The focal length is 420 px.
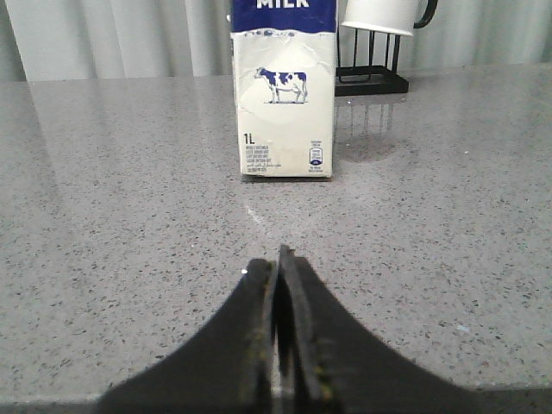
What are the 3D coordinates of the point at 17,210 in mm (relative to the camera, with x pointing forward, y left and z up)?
(320, 194, -17)

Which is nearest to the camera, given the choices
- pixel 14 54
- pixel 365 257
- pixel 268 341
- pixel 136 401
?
pixel 136 401

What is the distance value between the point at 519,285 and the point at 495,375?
66mm

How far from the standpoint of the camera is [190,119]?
0.515 meters

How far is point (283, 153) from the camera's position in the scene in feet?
1.092

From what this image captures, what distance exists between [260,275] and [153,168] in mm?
300

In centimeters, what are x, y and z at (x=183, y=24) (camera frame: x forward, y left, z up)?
(72.4, 15.9, 27.8)

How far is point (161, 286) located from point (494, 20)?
76.0 cm

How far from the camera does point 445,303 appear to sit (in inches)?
8.42

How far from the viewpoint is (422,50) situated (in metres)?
0.755

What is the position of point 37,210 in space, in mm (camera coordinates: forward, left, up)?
(319, 179, -17)

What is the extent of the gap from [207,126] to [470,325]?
0.361m

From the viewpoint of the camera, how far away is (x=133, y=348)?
19.4cm

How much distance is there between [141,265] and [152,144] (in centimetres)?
21.6

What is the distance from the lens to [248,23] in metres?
0.298

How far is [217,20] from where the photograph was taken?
721mm

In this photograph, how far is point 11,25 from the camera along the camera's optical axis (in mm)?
712

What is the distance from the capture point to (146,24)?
709 millimetres

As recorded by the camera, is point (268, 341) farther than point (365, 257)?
No

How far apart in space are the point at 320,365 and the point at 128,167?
353 mm

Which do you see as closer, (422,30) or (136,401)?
(136,401)

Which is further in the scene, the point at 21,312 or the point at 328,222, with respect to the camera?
the point at 328,222

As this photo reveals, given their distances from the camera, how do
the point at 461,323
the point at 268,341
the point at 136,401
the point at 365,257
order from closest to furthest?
the point at 136,401
the point at 268,341
the point at 461,323
the point at 365,257
